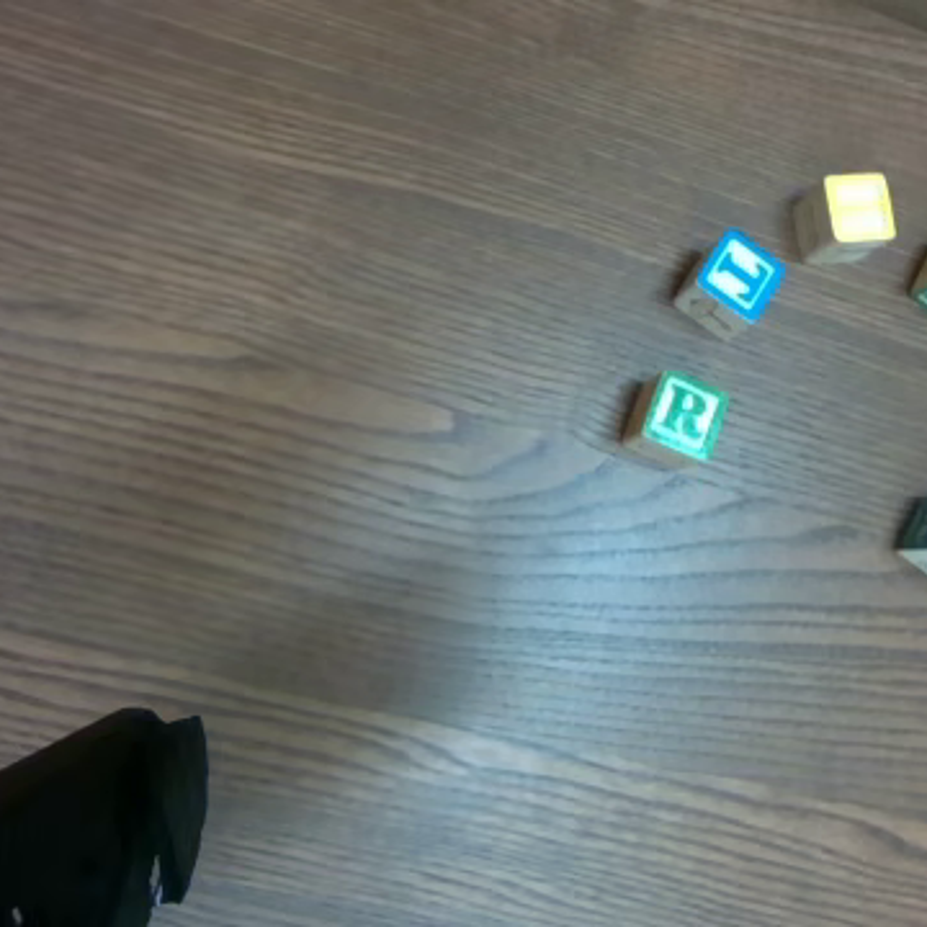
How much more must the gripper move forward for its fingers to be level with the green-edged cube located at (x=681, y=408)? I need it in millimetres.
Something like 240 millimetres.

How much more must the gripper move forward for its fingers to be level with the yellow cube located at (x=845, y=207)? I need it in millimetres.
Something like 302 millimetres.

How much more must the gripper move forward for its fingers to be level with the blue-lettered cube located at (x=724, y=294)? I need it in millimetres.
Something like 269 millimetres.

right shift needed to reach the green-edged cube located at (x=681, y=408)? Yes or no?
yes

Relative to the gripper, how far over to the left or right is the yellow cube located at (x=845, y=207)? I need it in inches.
Something like 4.6 inches right.

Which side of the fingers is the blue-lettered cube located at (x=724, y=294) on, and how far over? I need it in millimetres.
From here, 61 millimetres right.

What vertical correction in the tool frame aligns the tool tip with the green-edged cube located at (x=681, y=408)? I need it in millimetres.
Move 54 millimetres down.

